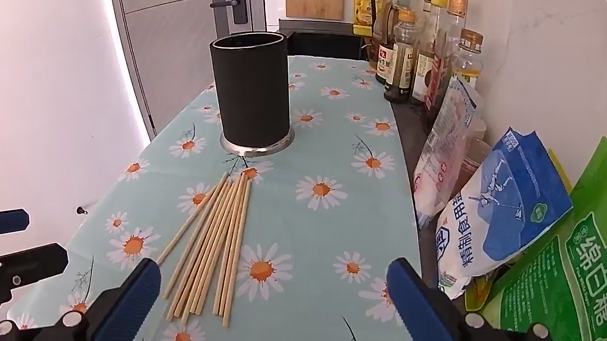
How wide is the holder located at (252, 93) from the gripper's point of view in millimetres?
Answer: 102 mm
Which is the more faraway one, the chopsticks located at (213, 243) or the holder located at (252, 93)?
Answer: the holder
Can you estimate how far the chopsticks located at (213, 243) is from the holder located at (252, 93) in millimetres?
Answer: 196 mm
